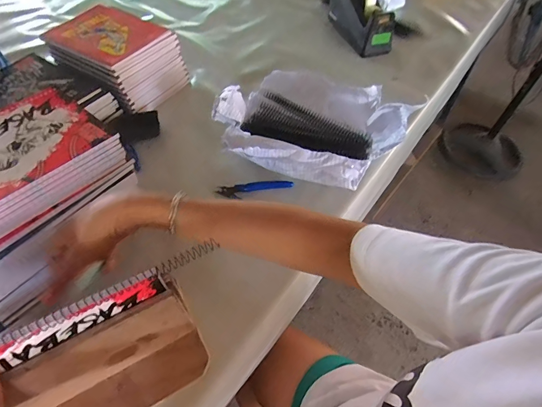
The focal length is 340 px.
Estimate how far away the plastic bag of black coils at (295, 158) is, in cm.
63.2
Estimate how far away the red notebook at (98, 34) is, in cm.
63.5
